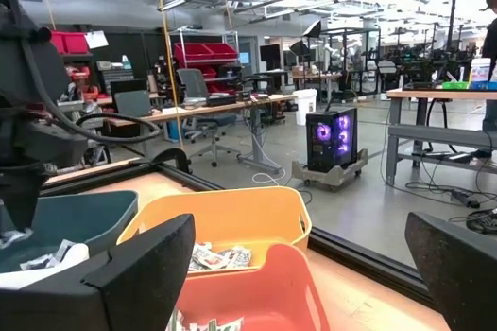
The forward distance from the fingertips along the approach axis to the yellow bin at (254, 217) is 29.6 cm.
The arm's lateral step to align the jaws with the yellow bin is 3.1 cm left.
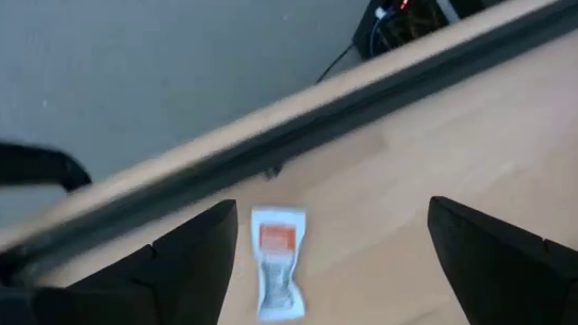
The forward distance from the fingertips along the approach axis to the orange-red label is 7.5 cm.
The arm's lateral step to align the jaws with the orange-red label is 2.2 cm left.
